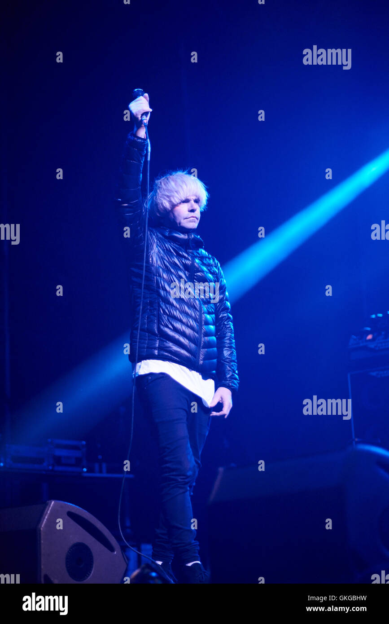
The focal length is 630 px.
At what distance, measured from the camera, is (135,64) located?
4773 mm

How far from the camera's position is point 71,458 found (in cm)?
457

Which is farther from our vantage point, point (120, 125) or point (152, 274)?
point (120, 125)

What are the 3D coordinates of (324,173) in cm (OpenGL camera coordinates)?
(103, 109, -500)

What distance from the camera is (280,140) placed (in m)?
4.89

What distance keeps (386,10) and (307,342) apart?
109 inches

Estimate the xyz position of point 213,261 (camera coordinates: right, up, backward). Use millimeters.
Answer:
(93, 246, -3100)

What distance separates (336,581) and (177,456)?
924mm

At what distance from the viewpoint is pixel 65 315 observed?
5047 millimetres

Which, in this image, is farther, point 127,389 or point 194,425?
point 127,389

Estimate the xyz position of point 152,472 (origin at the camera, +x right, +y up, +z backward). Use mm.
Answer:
(-315, -1196, -4719)

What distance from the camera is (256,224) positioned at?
4.74 m

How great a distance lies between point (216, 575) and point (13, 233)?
11.0ft

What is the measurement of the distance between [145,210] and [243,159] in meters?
2.15

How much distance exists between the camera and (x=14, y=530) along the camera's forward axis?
2.40 meters

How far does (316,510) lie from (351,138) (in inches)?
162

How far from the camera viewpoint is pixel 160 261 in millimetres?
2861

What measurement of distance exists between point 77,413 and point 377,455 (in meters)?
3.46

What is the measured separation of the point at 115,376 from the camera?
5.00 m

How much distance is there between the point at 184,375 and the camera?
8.91 feet

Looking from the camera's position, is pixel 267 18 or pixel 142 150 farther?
pixel 267 18
